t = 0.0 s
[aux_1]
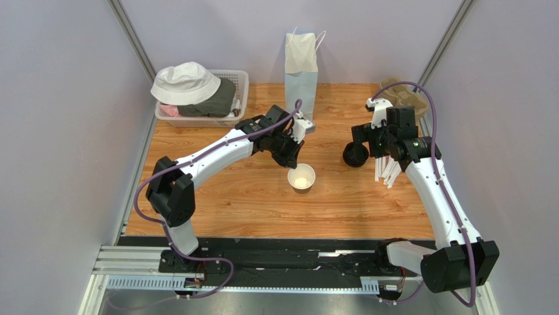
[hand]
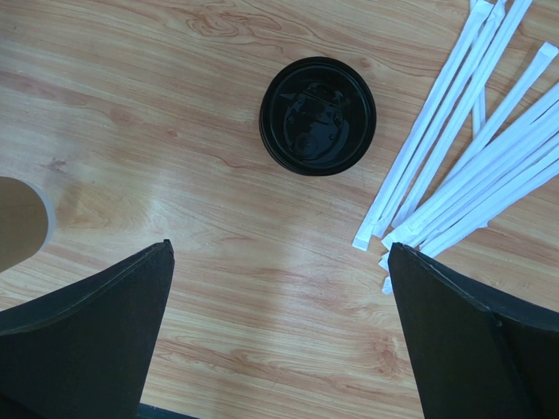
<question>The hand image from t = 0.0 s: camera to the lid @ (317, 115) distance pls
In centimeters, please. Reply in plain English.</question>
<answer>The estimated depth of the lid @ (317, 115) from the camera is 30.0 centimetres.</answer>
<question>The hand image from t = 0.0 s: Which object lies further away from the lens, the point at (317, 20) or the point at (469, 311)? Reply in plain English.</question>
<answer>Comparing how far the point at (317, 20) and the point at (469, 311) are from the camera, the farther is the point at (317, 20).</answer>
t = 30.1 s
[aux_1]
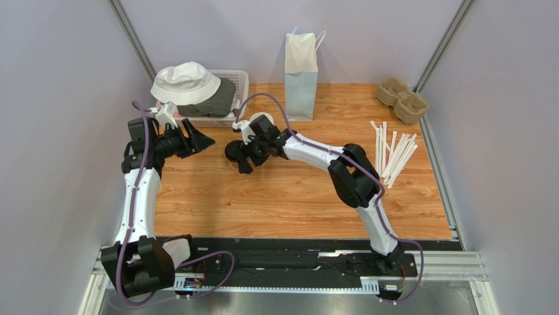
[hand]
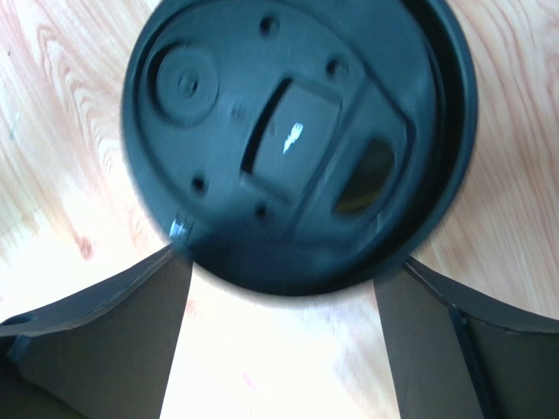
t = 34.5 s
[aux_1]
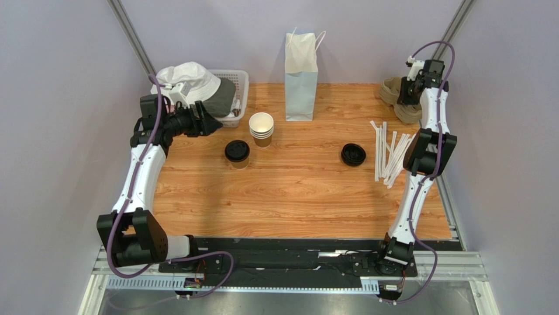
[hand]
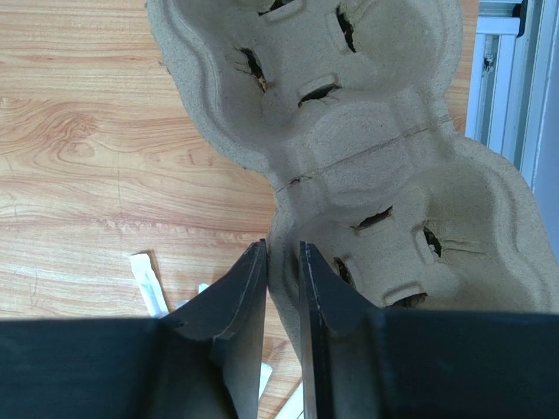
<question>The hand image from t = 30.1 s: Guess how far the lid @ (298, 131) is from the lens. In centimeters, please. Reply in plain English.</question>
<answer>Looking through the camera, the lid @ (298, 131) is about 7.9 centimetres away.</answer>
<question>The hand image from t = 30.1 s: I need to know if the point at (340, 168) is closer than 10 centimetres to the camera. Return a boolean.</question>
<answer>True</answer>
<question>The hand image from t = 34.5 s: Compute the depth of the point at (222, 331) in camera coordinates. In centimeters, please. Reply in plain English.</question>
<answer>The depth of the point at (222, 331) is 6.7 centimetres.</answer>
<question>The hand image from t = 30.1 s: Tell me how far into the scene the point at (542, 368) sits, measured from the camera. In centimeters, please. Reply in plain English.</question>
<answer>Seen from the camera, the point at (542, 368) lies at a depth of 5.2 centimetres.</answer>
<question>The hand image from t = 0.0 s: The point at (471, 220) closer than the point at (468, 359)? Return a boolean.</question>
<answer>False</answer>
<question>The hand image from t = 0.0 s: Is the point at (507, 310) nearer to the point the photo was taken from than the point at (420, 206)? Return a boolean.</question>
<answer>True</answer>
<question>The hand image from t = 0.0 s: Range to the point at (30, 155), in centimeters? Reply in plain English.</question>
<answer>Seen from the camera, the point at (30, 155) lies at a depth of 34.0 centimetres.</answer>
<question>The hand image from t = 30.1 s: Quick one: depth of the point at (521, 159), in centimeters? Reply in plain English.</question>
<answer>The estimated depth of the point at (521, 159) from the camera is 15.4 centimetres.</answer>
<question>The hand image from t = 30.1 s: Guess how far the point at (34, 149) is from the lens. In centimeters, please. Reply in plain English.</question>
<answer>The point at (34, 149) has a depth from the camera of 23.6 centimetres.</answer>
